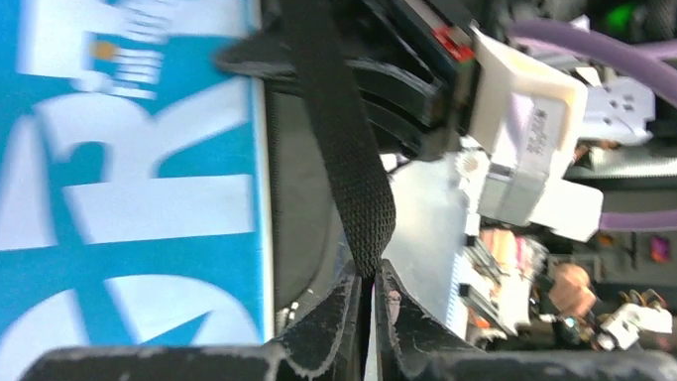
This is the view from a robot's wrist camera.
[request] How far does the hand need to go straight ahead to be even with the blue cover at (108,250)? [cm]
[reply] 2.7
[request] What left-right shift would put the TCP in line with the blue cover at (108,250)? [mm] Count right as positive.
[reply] -116
